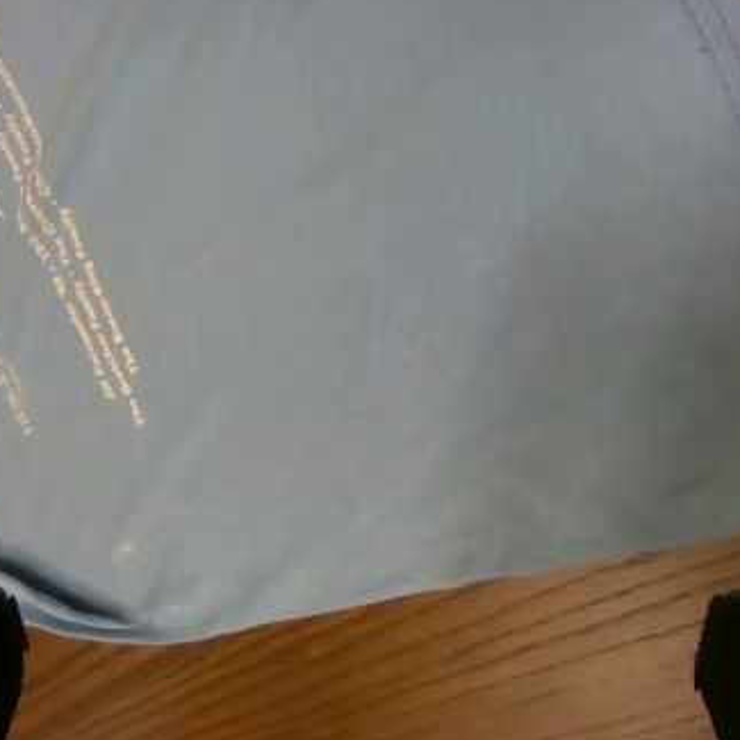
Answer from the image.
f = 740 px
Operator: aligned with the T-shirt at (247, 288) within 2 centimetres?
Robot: nope
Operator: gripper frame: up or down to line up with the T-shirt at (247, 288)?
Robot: down
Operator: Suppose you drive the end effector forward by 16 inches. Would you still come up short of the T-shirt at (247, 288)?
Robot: nope
